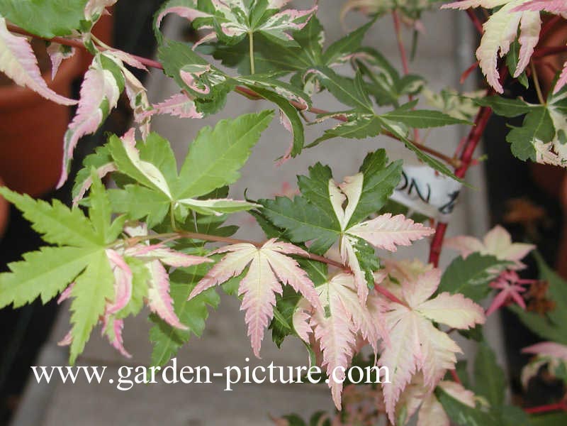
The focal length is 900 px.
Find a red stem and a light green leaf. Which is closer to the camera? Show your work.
Red stem: at (238, 88), depth ≈ 37.4 cm
Light green leaf: at (89, 300), depth ≈ 31.7 cm
Comparison: 31.7 < 37.4
Answer: light green leaf
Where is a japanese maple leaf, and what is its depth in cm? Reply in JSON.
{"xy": [126, 285], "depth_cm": 32.0}
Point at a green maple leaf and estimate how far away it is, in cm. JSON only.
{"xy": [193, 173], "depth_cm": 34.8}
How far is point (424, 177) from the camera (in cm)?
43.3
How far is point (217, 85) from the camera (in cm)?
35.0
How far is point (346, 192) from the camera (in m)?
0.38
